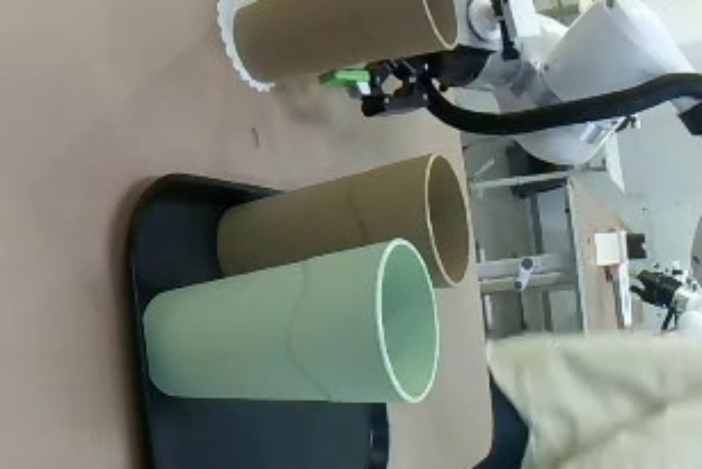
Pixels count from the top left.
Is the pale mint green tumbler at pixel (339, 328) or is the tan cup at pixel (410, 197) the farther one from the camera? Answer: the tan cup
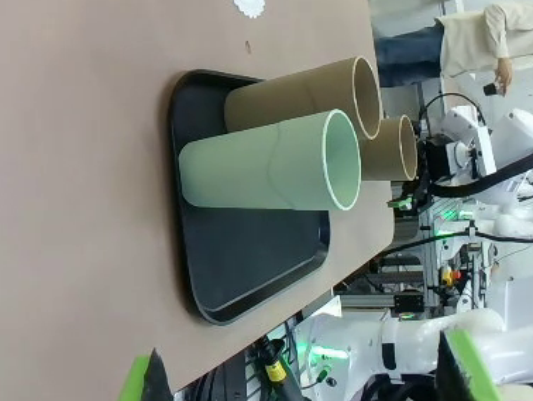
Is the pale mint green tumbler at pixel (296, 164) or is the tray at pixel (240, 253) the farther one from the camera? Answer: the tray
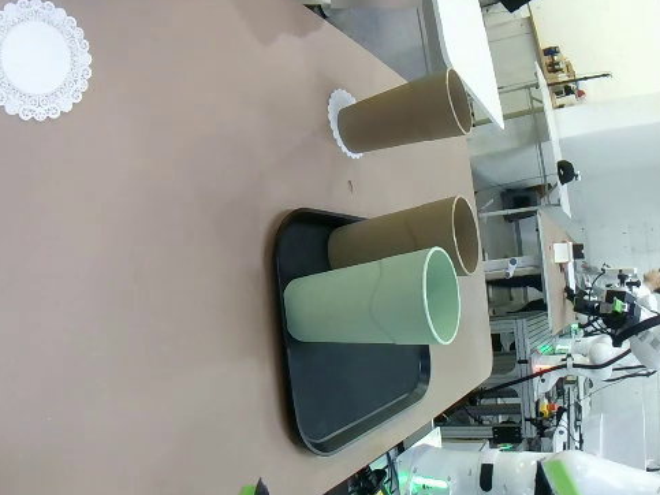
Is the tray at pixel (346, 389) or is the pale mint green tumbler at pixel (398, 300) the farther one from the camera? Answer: the tray
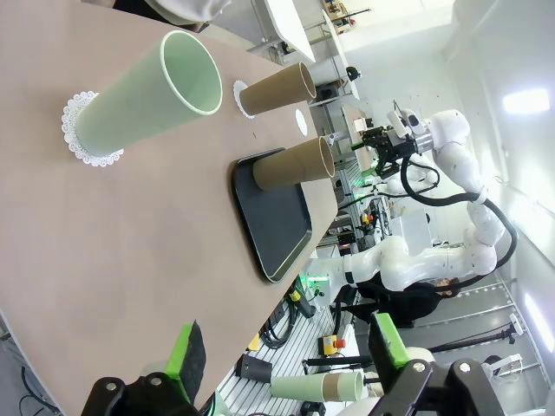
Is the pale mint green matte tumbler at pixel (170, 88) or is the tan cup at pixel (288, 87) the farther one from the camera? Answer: the tan cup
